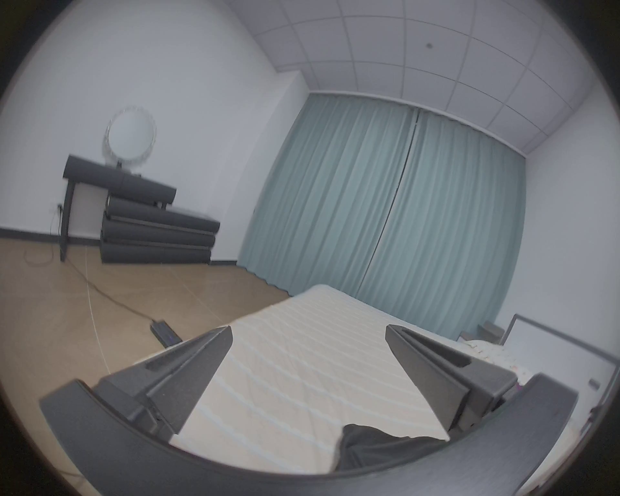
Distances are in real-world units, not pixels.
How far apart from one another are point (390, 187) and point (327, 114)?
4.581ft

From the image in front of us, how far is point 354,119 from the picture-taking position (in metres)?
1.83

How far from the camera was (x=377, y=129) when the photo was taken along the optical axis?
5.651 ft

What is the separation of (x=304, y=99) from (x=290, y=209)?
1.78m

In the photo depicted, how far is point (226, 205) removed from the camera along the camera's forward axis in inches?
72.99

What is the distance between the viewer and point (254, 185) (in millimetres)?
2067

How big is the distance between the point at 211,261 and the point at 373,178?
7.053 feet

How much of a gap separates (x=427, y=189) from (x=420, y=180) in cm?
12.6

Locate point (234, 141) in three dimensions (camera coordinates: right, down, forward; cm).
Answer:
(-99.1, -141.6, 187.7)

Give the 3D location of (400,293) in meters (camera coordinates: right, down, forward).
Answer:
(0.951, 0.468, 1.593)

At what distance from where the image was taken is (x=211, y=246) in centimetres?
185.6

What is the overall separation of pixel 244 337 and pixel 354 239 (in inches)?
60.19

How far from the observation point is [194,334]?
794mm

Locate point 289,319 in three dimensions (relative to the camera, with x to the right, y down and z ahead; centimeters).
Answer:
(-8.7, 31.4, 70.7)

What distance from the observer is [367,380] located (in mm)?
458

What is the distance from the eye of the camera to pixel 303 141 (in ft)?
6.73

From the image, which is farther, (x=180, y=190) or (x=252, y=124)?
(x=252, y=124)

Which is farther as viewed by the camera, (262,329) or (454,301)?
(454,301)

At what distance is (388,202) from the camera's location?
167.2 cm

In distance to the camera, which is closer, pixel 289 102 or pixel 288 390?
pixel 288 390

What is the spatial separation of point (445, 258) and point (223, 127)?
2.94 m

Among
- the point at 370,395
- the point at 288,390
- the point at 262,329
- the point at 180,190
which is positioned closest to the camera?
the point at 288,390

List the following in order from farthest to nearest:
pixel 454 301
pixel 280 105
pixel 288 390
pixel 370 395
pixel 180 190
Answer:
pixel 280 105
pixel 180 190
pixel 454 301
pixel 370 395
pixel 288 390
